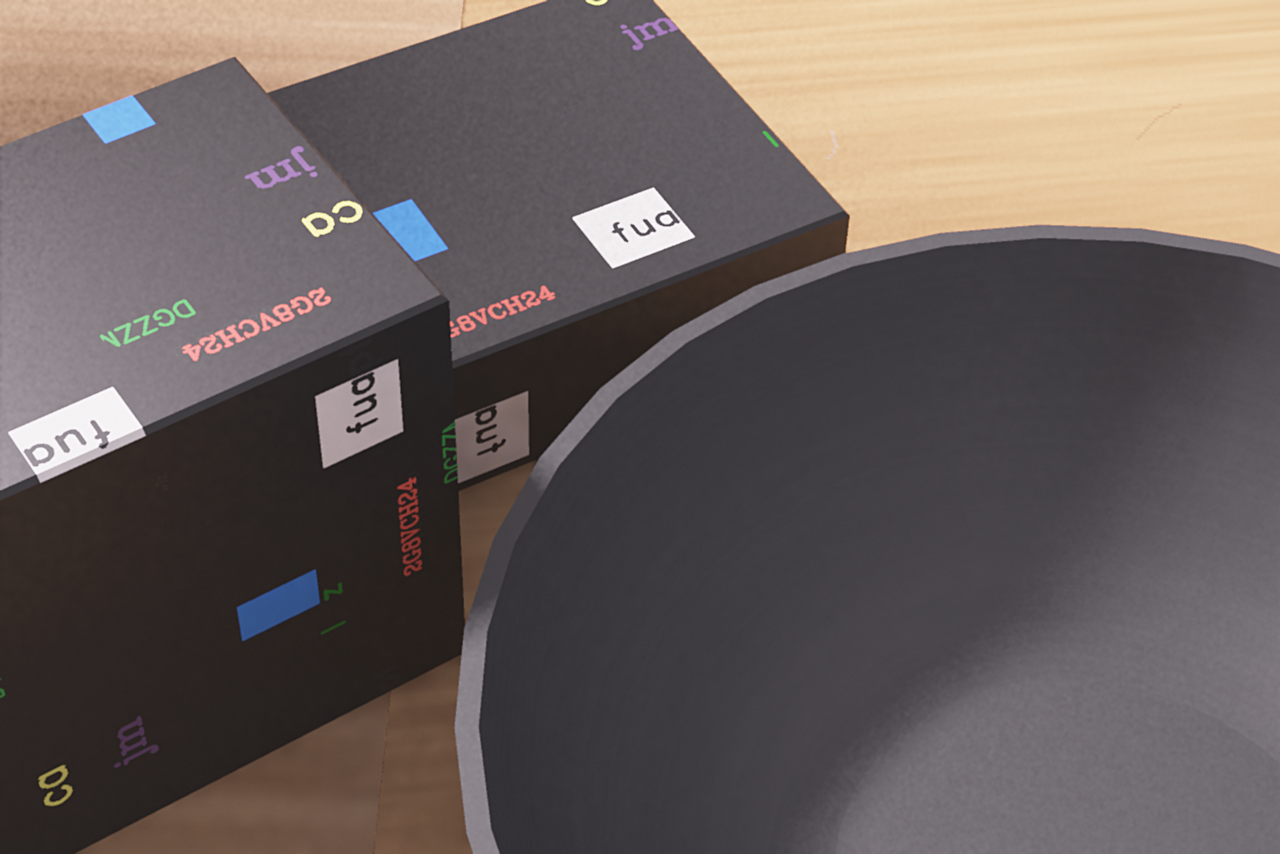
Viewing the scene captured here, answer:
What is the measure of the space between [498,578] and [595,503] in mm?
26

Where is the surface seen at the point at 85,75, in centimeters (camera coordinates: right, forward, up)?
(-10.7, 46.4, 6.8)

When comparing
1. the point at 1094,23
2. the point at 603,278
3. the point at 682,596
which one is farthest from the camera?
the point at 1094,23

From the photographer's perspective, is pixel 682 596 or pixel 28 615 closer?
pixel 28 615

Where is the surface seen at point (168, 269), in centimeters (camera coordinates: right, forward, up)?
(-6.2, 31.7, 2.1)

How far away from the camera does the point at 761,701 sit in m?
0.36

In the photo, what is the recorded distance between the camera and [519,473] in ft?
1.31

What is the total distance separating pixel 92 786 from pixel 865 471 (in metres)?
0.12

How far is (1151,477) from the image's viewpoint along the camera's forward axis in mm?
375

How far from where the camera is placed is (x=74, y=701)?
1.063ft

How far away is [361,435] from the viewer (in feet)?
1.06

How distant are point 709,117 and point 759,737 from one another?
115mm

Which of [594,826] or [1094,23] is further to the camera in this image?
[1094,23]

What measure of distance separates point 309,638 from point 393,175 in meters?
0.09

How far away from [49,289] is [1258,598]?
0.19m

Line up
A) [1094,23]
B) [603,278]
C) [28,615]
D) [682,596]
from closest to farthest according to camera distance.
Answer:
[28,615] < [682,596] < [603,278] < [1094,23]

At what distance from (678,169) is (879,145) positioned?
0.07 m

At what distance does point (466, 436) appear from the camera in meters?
0.39

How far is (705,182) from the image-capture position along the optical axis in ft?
1.32

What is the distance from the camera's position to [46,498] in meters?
0.29

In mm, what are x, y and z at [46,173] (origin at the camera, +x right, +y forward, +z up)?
(-81, 329, 35)

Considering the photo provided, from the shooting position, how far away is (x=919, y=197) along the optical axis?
17.61 inches

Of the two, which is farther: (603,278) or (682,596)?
(603,278)
